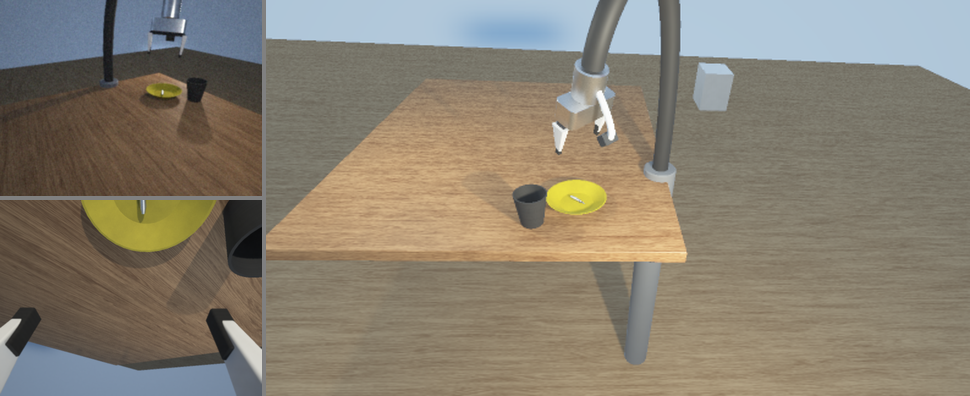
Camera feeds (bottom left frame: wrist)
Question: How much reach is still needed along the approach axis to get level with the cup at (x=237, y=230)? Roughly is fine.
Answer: ~4 inches

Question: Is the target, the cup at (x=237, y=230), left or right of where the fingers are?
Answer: right

